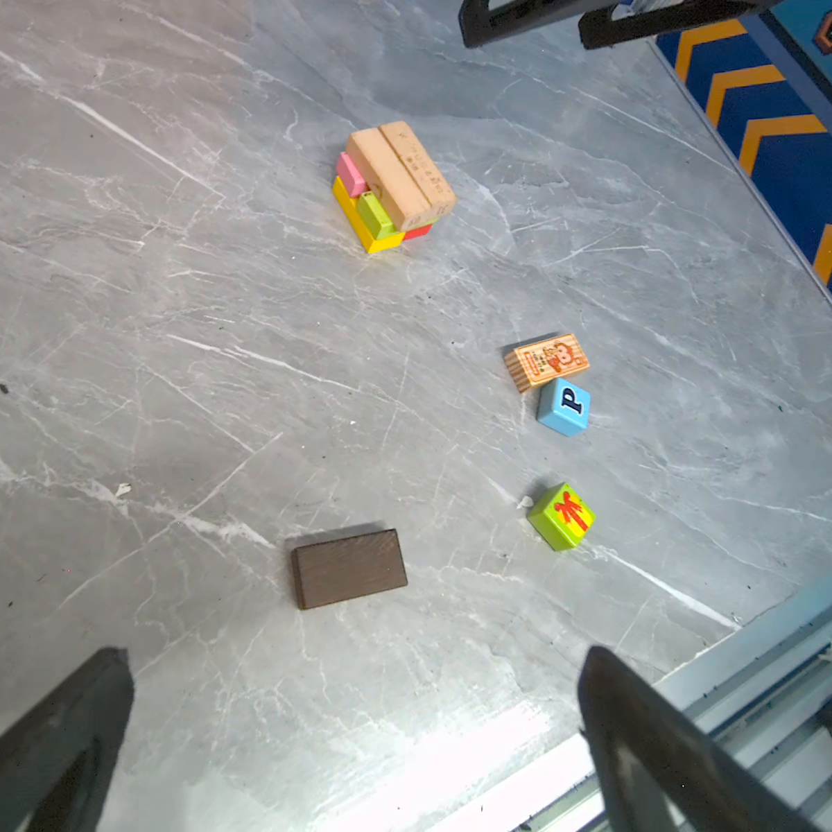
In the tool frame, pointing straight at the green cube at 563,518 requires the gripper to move down.
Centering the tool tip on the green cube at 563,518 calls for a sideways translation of 13.4 centimeters to the right.
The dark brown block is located 16.3 centimeters from the end effector's fingertips.
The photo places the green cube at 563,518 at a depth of 29.6 centimeters.
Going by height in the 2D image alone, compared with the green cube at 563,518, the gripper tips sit lower.
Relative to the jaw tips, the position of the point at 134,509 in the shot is higher.
